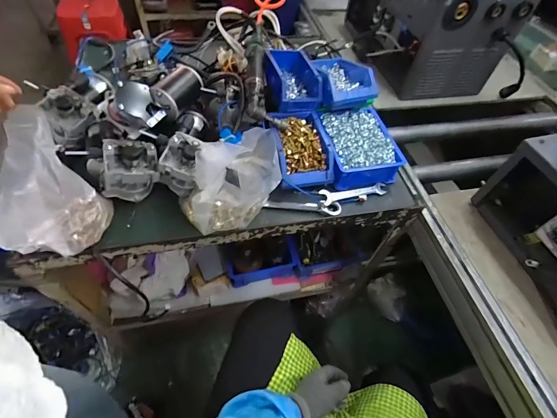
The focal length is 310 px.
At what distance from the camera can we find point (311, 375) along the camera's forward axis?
580 mm

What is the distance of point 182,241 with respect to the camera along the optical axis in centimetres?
57.0

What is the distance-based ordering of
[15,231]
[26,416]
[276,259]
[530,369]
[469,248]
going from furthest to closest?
1. [276,259]
2. [469,248]
3. [530,369]
4. [15,231]
5. [26,416]

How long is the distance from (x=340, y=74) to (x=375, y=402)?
0.738m

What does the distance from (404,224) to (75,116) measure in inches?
29.44

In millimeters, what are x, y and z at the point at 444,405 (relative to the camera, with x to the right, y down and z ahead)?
(549, 649, 1017)

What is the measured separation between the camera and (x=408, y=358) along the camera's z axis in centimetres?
110.1

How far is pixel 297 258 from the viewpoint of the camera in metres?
0.942

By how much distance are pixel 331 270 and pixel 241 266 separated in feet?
0.924

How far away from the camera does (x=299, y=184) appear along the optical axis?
2.110ft

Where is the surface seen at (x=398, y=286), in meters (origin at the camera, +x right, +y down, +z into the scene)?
(0.493, 0.320, 1.266)

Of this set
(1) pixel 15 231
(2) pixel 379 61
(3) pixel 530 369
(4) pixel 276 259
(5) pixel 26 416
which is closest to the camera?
(5) pixel 26 416

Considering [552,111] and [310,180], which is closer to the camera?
[310,180]

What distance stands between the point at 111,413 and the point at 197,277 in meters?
0.415

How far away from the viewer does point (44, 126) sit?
0.451 metres

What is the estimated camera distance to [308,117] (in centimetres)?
71.5

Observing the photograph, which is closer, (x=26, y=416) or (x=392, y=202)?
(x=26, y=416)

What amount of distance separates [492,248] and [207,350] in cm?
96.3

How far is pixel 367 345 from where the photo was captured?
115.7cm

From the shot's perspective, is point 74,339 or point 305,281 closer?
point 305,281

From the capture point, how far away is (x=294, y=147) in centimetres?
64.9

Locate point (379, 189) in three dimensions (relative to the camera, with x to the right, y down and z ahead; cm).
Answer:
(22.2, -4.2, 67.4)

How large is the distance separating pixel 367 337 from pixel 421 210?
693 millimetres
